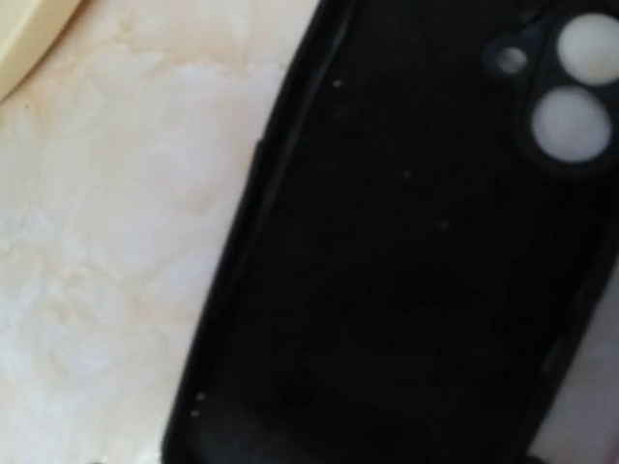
From the lens, the surface at (385, 238) is about 0.105 m away.
Along the camera's viewing axis, the surface at (368, 93) is 0.108 m out.
The distance separating the surface at (368, 93) and the surface at (51, 42) is roughly 0.107 m.
The camera is separated from the surface at (265, 253) by 0.117 m.
The depth of the surface at (412, 216) is 0.103 m.
